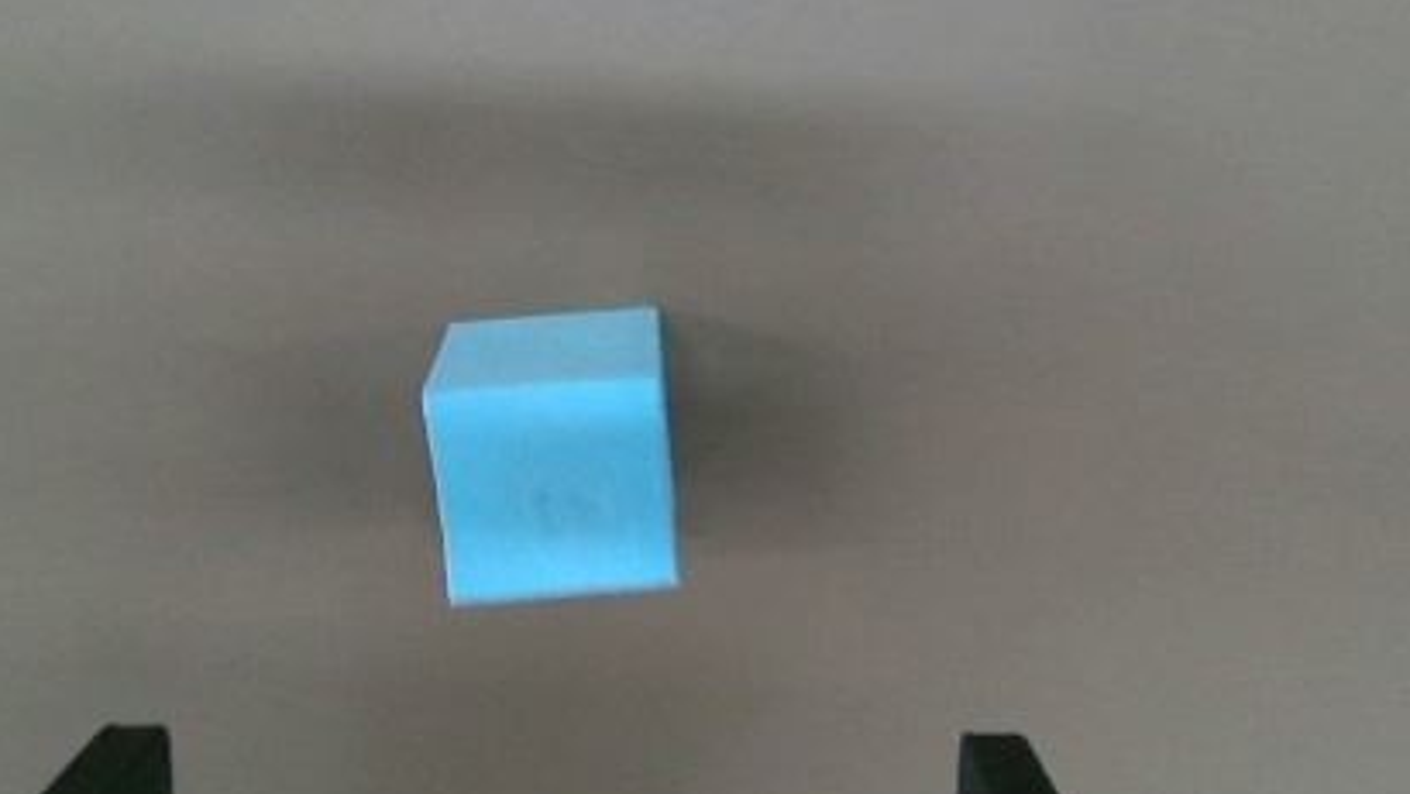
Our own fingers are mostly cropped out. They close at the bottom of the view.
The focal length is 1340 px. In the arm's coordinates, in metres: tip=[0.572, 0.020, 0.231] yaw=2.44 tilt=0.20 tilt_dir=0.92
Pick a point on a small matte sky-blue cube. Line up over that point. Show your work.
Small matte sky-blue cube: at (541, 403)
Going straight down, the gripper lands at: (607, 243)
Gap right in the image: about -0.016 m
Gap up in the image: about -0.026 m
Image right, in the arm's axes = (cos(yaw), sin(yaw)) = (cos(2.44), sin(2.44)) = (-0.764, 0.645)
Image up, in the arm's axes = (-sin(yaw), cos(yaw)) = (-0.645, -0.764)
Move = gap right * image right + gap up * image up = -0.016 * (-0.764, 0.645) + (-0.026) * (-0.645, -0.764) = (0.029, 0.010) m
Goal = tip + move = (0.572, 0.020) + (0.029, 0.010) = (0.601, 0.030) m
Length of the move = sqrt(0.029^2 + 0.010^2) = 0.031 m
Lined up before the move (within 0.02 m)? 0.031 >= 0.02, so no
